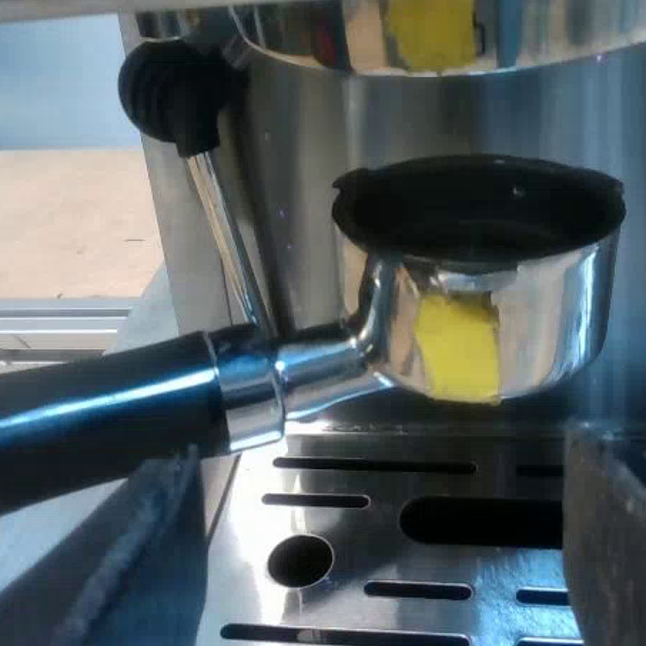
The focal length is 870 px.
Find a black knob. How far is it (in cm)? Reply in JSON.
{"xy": [171, 89], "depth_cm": 22.9}
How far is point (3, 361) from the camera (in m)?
0.438
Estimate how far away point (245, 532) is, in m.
0.264
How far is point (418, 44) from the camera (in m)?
0.136
